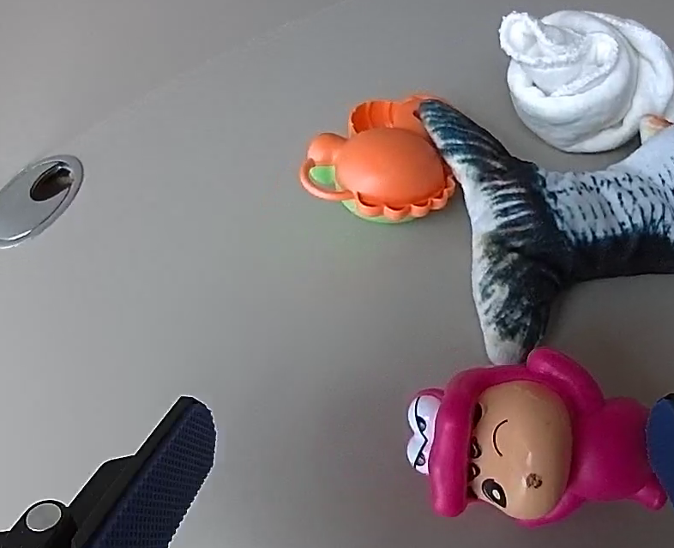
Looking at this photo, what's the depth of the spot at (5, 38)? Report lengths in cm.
21.6
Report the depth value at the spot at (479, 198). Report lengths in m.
0.167
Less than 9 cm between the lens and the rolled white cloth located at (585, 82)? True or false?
false
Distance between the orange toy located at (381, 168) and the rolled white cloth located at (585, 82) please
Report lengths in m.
0.080
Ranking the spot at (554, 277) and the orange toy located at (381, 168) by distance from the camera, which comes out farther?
orange toy located at (381, 168)
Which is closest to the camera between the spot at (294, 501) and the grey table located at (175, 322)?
spot at (294, 501)
